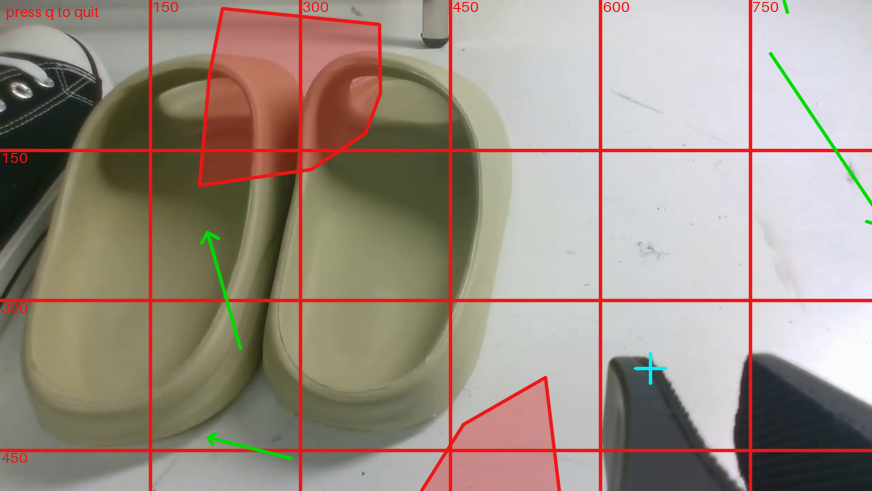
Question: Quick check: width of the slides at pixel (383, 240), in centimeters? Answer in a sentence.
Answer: It measures about 9.7cm.

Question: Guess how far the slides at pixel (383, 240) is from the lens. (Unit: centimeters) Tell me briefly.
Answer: About 30.1cm.

